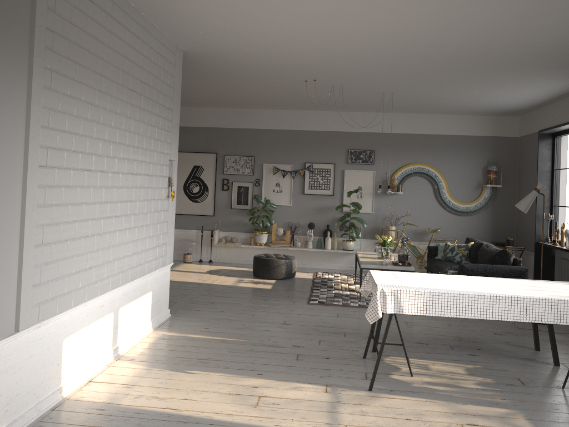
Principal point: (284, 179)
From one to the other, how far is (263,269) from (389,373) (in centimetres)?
409

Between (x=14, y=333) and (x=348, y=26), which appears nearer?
(x=14, y=333)

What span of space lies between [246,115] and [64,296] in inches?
262

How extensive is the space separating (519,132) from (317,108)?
374 centimetres

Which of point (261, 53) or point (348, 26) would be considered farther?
point (261, 53)

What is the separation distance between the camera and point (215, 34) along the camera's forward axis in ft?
16.2

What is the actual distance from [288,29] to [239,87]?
295 cm

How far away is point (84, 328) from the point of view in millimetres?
3629

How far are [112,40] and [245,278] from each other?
198 inches

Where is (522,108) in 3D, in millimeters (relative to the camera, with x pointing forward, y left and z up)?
(8252, -3987, 1194)

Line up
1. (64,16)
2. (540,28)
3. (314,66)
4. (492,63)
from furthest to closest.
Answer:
(314,66), (492,63), (540,28), (64,16)

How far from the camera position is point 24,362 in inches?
115

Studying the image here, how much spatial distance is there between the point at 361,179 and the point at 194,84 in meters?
3.67

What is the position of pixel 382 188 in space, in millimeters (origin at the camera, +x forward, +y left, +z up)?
(9295, -1844, -157)

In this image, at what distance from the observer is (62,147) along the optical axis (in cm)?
320

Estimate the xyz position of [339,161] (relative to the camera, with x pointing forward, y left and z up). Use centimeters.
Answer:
(938, -104, 35)

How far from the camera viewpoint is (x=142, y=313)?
4.75 metres

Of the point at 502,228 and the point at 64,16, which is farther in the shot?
the point at 502,228

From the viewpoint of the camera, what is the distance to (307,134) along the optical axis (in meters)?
9.46

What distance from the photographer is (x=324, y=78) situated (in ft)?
21.9

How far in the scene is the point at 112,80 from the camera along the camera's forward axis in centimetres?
388

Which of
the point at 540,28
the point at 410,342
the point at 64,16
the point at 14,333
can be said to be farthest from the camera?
the point at 410,342

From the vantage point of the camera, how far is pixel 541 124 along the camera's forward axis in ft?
26.6
